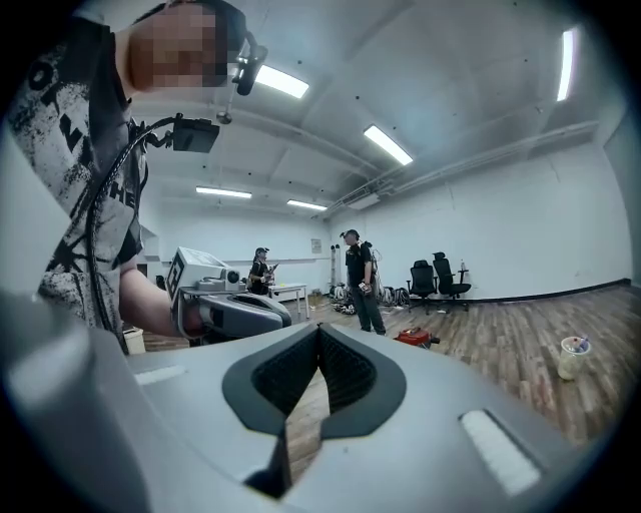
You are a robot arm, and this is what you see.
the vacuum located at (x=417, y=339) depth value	3.5 feet
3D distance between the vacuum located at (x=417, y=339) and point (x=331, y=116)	11.1 feet
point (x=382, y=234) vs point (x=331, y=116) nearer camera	Point (x=331, y=116)
